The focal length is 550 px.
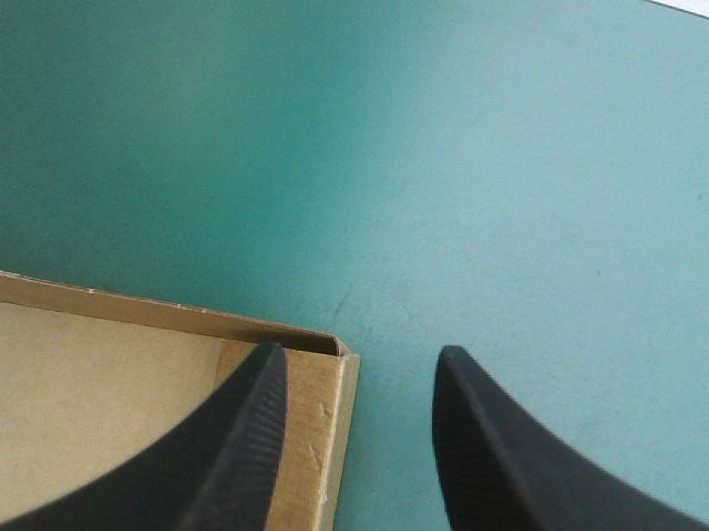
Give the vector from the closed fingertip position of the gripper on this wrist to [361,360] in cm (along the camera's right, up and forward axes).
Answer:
(0.4, -4.7, 23.8)

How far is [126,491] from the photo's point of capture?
0.066 m

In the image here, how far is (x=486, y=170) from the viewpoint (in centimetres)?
38.5

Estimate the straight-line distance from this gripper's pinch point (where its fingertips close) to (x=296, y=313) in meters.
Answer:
0.251

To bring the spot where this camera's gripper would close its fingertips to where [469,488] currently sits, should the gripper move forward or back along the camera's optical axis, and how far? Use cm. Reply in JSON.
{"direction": "back", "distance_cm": 3.1}

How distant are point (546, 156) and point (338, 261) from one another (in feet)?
0.536

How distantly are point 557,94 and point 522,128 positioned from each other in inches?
1.45

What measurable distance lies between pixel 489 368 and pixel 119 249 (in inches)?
10.46

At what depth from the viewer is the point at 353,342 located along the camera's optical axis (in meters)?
0.363

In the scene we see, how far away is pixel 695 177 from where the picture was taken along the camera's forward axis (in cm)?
37.5

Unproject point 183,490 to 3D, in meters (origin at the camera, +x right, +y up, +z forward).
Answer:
(-0.020, -0.030, 0.066)

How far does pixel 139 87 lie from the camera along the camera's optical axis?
41.8 cm

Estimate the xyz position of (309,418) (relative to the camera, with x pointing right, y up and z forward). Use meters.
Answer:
(-0.020, -0.084, 0.256)

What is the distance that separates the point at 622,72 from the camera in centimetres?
39.6

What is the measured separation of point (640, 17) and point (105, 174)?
40.9 centimetres

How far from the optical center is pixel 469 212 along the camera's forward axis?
1.243ft

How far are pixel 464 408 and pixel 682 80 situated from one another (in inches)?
15.53

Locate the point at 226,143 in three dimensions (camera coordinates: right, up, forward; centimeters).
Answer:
(-9.3, 7.1, 40.3)

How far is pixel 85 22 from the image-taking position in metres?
0.435

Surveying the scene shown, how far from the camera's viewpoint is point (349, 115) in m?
0.402

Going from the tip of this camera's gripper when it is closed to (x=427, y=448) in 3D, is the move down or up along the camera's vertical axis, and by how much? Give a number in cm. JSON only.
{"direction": "down", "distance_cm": 9.9}

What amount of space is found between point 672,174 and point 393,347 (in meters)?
0.224
